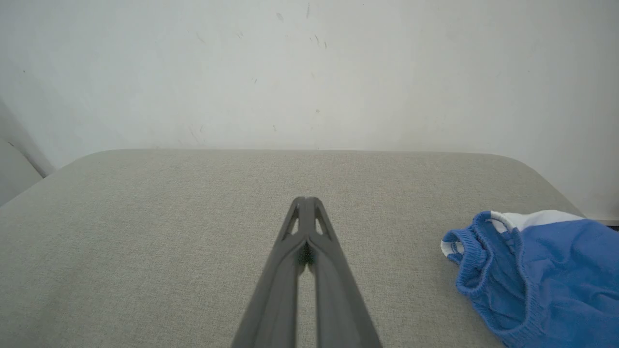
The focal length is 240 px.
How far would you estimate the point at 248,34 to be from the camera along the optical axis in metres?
0.54

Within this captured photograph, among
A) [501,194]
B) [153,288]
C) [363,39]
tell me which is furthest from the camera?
[363,39]

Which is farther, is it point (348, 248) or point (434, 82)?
point (434, 82)

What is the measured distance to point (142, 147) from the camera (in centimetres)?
79.3

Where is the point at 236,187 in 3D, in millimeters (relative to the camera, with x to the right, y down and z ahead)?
(-122, 24, 405)

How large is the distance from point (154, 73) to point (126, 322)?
62.0cm

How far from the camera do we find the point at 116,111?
0.72 m

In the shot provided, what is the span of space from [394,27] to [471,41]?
0.522ft

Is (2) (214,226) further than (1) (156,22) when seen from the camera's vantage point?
No

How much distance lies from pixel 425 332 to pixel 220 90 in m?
0.65

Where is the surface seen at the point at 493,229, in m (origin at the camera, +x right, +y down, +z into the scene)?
(0.195, 0.059, 0.246)

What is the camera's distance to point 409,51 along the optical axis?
508mm

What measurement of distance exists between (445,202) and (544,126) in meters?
0.44

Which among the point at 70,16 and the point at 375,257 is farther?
the point at 70,16

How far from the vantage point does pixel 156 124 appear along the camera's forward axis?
0.73 metres

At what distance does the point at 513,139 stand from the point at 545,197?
0.926 ft

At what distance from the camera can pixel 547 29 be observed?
0.44 m

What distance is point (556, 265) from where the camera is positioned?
8.91 inches

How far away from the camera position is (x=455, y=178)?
404mm

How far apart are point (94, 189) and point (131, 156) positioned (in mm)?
147

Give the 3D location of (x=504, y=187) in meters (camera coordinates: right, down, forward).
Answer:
(0.321, 0.024, 0.383)

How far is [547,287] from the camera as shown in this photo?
20.2 cm

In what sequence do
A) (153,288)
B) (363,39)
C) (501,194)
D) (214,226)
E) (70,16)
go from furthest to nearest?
(70,16), (363,39), (501,194), (214,226), (153,288)
